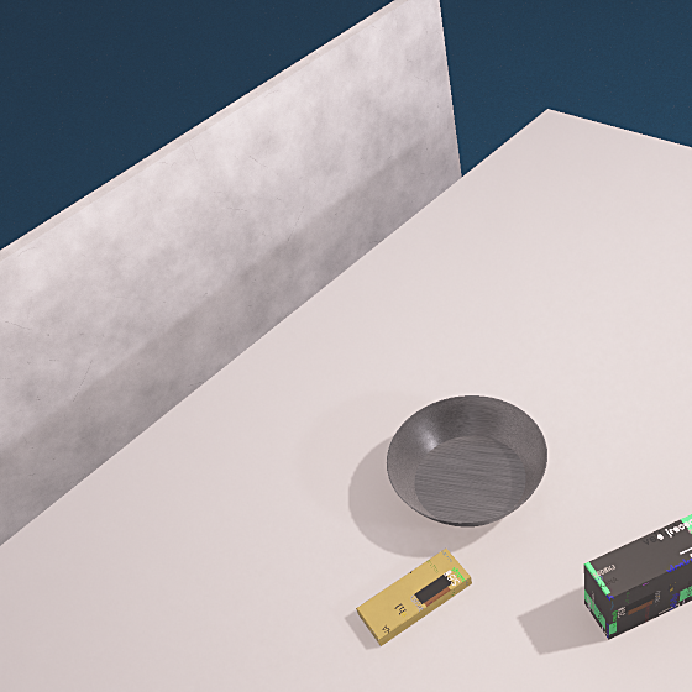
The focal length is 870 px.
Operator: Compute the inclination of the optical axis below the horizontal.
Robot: 43°
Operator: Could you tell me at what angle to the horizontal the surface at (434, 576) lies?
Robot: 0°
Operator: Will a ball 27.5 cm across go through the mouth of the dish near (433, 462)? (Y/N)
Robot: N
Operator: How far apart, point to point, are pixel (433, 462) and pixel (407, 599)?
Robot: 14.3 cm
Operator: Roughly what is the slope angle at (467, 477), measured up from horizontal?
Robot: 0°
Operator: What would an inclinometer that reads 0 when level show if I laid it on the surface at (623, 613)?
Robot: 90°
